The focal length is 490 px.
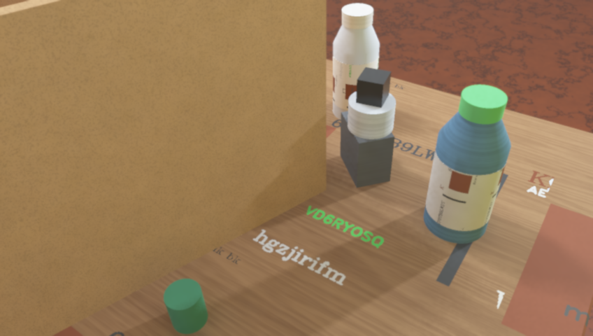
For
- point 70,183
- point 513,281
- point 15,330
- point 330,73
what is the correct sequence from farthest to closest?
point 330,73
point 513,281
point 15,330
point 70,183

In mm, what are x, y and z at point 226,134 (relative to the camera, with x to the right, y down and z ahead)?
(-50, -24, 348)

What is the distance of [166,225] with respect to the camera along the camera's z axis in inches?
14.12

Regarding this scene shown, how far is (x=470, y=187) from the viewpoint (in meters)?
0.359

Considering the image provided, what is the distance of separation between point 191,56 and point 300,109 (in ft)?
0.347

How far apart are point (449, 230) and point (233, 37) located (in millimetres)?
224

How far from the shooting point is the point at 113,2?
257 millimetres

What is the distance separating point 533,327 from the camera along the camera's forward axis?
0.338 m

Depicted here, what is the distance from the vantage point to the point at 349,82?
0.502 meters

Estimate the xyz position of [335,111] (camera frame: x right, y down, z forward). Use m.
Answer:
(0.043, -0.062, 0.540)

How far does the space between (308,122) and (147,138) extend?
0.432ft

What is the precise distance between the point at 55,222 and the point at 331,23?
245.4cm

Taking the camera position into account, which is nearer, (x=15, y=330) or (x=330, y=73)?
(x=15, y=330)

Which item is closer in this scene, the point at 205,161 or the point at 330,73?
the point at 205,161

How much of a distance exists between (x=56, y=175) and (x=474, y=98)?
0.271 meters

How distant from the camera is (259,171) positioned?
15.28 inches

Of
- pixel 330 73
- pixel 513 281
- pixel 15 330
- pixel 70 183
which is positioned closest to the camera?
pixel 70 183

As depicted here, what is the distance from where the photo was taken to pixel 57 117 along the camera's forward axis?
0.271m

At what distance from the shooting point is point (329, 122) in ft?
1.756

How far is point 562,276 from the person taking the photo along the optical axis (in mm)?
369

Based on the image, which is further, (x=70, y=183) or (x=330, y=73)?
(x=330, y=73)

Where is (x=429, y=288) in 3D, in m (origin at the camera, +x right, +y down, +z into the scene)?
(0.099, 0.090, 0.366)

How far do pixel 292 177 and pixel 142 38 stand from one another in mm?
181
